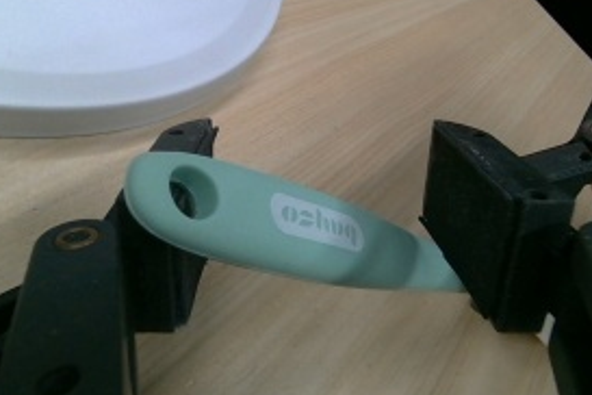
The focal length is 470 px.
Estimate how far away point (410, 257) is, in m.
0.106
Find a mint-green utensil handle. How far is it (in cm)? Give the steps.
Location: (287, 233)
Edges: (282, 273), (307, 188)
Span in pixels = sqrt((307 - 282)**2 + (273 - 188)**2) = 89 px
True span ~ 1.7 cm
Depth = focal length * true span / span in pixels = 470 * 1.7 / 89 = 9.0 cm
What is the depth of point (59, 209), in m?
0.113
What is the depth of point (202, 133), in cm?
9.5
